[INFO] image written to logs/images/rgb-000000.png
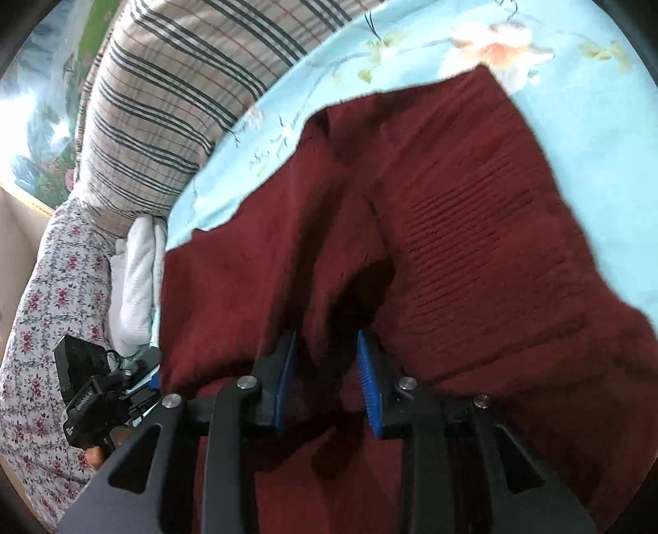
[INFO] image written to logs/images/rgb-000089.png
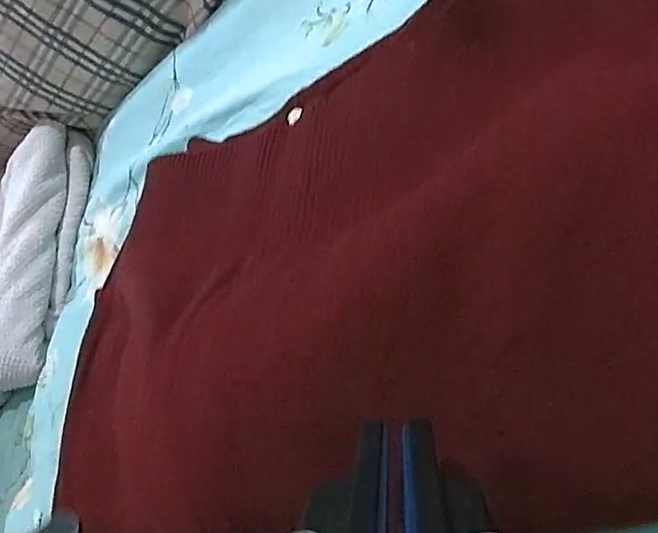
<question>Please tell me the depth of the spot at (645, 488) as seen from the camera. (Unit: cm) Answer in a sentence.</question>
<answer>From the viewpoint of this photo, the spot at (645, 488) is 10.5 centimeters away.</answer>
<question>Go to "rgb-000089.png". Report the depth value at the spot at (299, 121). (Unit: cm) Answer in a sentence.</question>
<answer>The camera sees the spot at (299, 121) at a depth of 29.5 centimeters.</answer>
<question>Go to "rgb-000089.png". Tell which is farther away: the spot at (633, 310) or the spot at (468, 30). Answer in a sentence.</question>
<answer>Between the spot at (633, 310) and the spot at (468, 30), the more distant from the lens is the spot at (468, 30).</answer>
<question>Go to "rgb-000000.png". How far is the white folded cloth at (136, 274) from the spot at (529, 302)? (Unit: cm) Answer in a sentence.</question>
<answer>Measured in 3D, the distance from the white folded cloth at (136, 274) to the spot at (529, 302) is 67.0 centimeters.</answer>
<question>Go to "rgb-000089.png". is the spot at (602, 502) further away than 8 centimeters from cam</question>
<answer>yep</answer>
